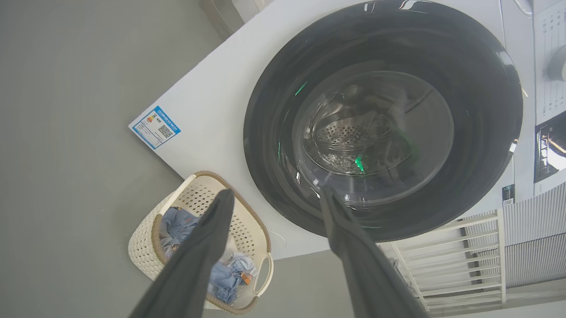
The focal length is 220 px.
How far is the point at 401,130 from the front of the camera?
0.44 meters

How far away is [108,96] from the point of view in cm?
48.7

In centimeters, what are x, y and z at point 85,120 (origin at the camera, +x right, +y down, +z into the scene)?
(-40.4, -6.8, 42.7)

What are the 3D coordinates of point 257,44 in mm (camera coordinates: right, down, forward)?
(-42, -174, 344)

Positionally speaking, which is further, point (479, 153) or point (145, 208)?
point (145, 208)

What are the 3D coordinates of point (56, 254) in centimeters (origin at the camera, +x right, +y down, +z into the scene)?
(-35.7, 15.8, 32.0)

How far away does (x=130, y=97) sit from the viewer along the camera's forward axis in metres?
0.53

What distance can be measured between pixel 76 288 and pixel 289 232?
461mm

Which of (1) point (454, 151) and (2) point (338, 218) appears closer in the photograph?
(2) point (338, 218)

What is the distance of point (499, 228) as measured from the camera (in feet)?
4.72

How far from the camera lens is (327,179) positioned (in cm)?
52.0

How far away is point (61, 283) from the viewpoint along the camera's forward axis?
12.25 inches

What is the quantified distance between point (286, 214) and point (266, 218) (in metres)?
0.11

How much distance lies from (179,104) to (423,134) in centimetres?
47.9

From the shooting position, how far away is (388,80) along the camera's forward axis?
0.37 m

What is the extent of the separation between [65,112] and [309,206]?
52.9 centimetres

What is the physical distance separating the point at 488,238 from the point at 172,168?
2067 mm

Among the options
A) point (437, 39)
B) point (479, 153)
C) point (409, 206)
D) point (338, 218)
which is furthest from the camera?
point (409, 206)

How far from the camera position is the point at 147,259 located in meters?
0.37

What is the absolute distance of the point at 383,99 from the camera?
0.41m

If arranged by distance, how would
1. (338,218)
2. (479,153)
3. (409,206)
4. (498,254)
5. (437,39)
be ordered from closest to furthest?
(338,218) < (437,39) < (479,153) < (409,206) < (498,254)

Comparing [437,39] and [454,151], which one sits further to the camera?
[454,151]

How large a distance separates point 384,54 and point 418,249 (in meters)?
1.82
